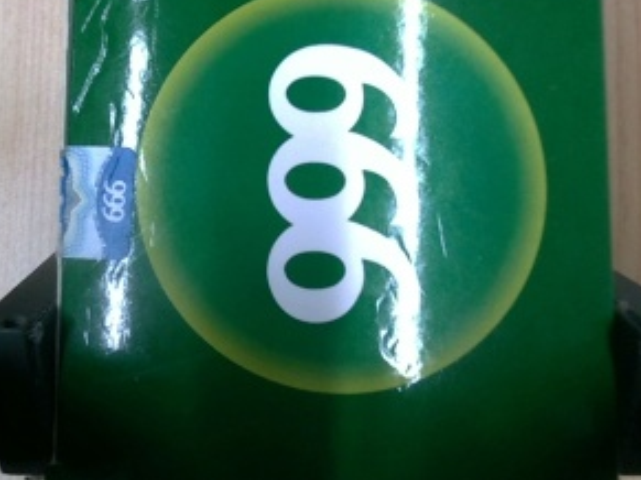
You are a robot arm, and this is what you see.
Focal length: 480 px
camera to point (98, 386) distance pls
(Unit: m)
about 0.065 metres
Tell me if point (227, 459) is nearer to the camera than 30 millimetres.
no
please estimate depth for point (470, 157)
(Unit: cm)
about 7.2 centimetres
